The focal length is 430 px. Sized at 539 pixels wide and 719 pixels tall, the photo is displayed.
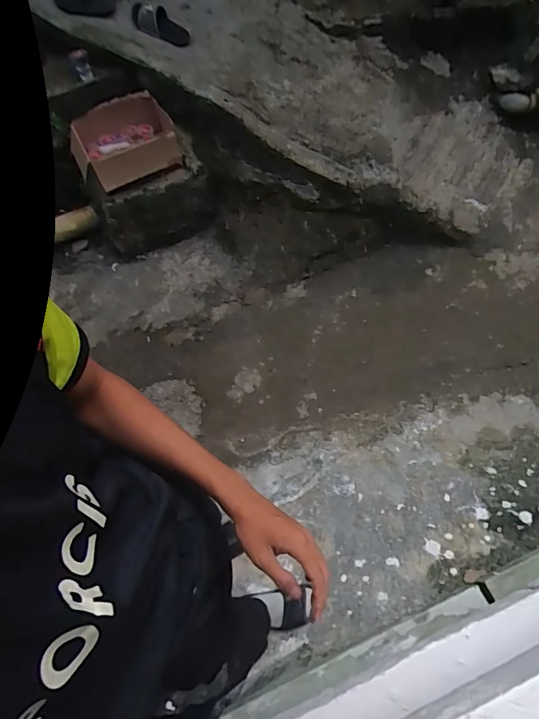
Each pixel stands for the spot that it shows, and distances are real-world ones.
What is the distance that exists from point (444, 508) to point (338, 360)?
2.149 ft

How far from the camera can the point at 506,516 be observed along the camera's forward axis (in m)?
1.421

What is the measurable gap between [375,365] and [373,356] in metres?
0.040

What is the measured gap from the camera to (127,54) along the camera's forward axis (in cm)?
150.0

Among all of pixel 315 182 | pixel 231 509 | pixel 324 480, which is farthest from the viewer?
pixel 315 182

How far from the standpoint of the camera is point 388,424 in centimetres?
161.3

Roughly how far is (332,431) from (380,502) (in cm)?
29.9

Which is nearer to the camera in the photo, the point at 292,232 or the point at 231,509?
the point at 231,509

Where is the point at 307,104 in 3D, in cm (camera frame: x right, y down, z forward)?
(14.8, -99.9, 167.3)

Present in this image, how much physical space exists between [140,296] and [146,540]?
59.02 inches

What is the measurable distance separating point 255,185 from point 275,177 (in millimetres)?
88

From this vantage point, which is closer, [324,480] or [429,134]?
[324,480]

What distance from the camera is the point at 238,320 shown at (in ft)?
5.786

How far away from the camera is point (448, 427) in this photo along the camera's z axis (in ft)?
5.217

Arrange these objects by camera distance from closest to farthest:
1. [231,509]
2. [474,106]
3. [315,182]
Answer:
[231,509] → [315,182] → [474,106]

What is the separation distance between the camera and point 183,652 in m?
0.461

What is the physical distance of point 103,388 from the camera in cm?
50.5

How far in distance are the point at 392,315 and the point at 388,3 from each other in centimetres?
118.5

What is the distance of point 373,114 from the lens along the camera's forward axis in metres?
1.672

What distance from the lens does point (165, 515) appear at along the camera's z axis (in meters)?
0.458

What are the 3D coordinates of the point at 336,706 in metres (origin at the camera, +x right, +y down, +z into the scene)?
(0.098, 0.507, 0.624)

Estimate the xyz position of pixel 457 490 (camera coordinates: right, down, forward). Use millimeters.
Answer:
(648, 453, 1473)

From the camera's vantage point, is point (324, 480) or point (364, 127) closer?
point (324, 480)
